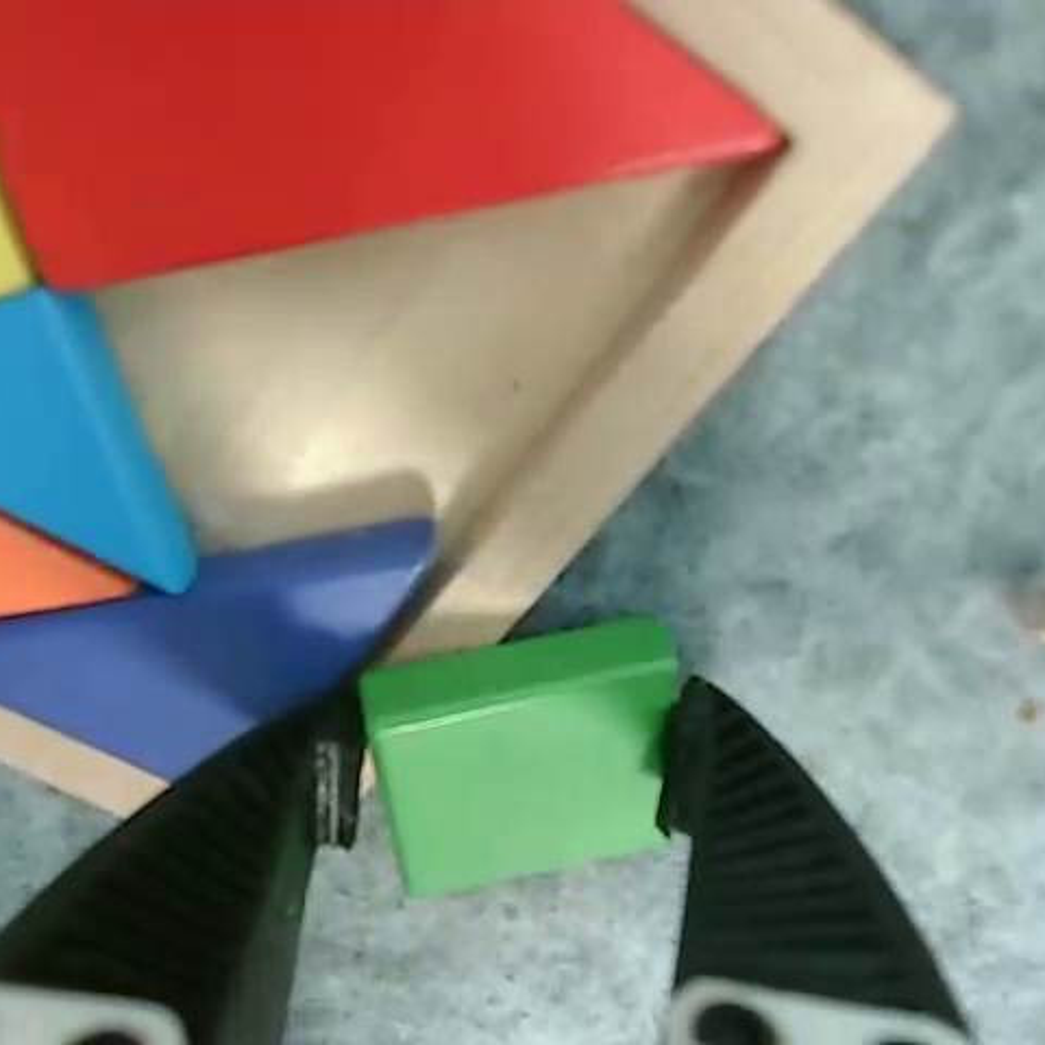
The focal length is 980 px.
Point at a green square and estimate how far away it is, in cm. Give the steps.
Position in the image: (523, 730)
Edge pixels: (381, 788), (664, 727)
Apparent span = sqrt((664 - 381)^2 + (788 - 727)^2) = 289 px
Physical span: about 3.2 cm
Depth = focal length * physical span / apparent span = 980 * 3.2 / 289 = 10.9 cm
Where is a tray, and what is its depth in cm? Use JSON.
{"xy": [704, 371], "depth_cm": 9.3}
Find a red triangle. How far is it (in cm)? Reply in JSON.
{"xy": [303, 131], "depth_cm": 8.0}
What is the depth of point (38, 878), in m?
0.147
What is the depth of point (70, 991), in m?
0.077
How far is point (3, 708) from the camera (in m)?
0.118
